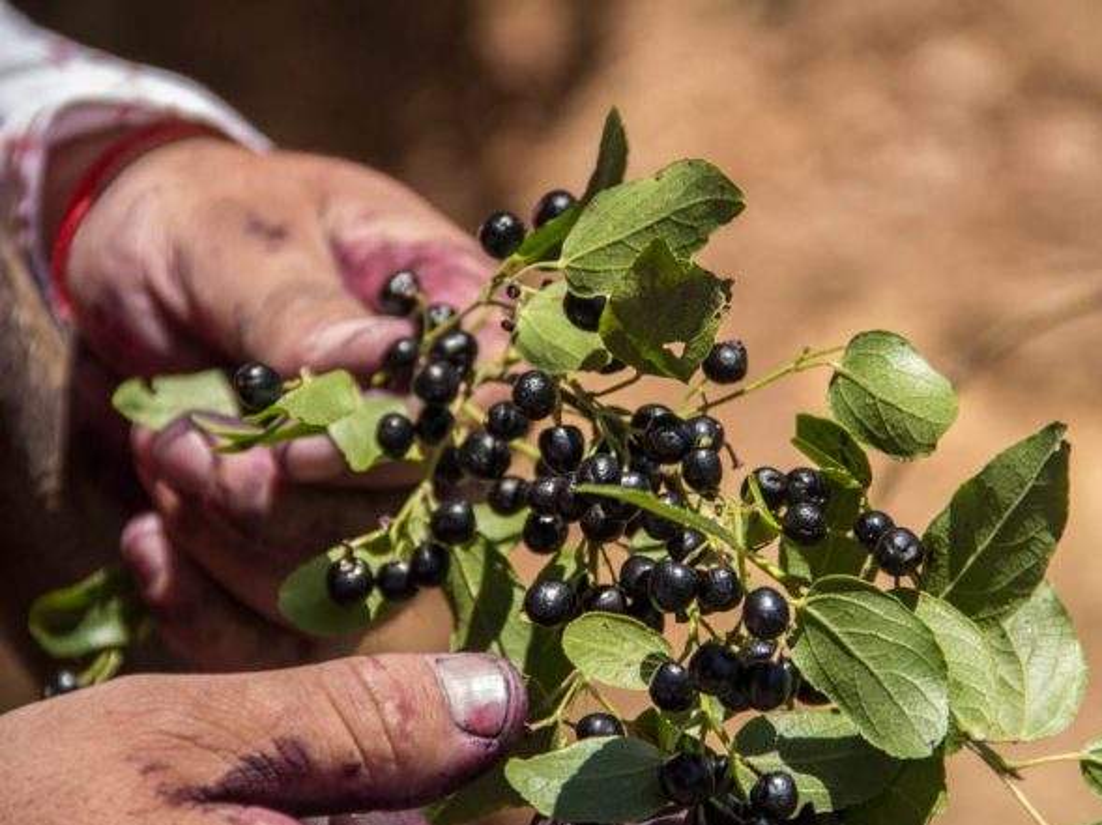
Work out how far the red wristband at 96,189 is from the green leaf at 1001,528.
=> about 29.1 cm
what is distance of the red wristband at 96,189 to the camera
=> about 62.6 cm
